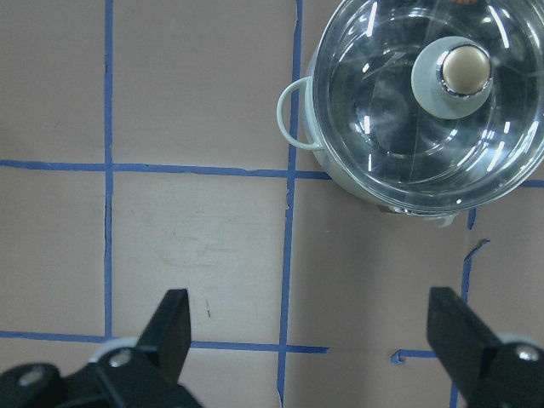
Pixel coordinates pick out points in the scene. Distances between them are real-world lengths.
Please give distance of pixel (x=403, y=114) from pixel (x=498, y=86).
Roughly 3.9 inches in a straight line.

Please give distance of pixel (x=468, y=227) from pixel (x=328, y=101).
Roughly 10.8 inches in a straight line.

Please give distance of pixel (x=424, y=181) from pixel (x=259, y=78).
Roughly 9.4 inches in a straight line.

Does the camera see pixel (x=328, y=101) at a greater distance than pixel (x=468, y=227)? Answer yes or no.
no

